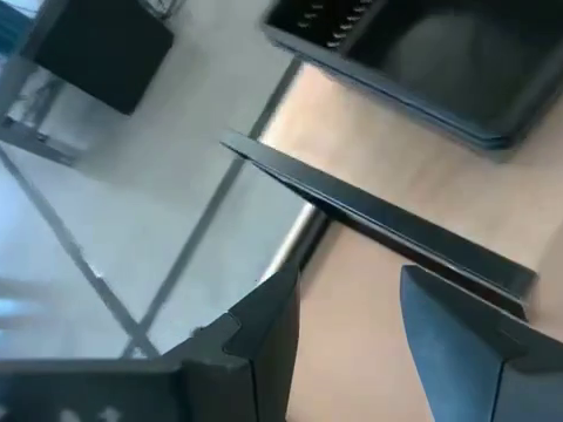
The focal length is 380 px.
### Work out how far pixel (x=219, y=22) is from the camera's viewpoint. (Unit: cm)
237 centimeters.

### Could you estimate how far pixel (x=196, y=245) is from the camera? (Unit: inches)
72 inches.

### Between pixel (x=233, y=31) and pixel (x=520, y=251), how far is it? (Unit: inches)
93 inches.

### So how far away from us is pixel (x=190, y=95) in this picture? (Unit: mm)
2281 millimeters.

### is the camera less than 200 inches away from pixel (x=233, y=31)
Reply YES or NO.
YES.

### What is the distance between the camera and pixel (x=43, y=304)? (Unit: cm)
244 centimeters.

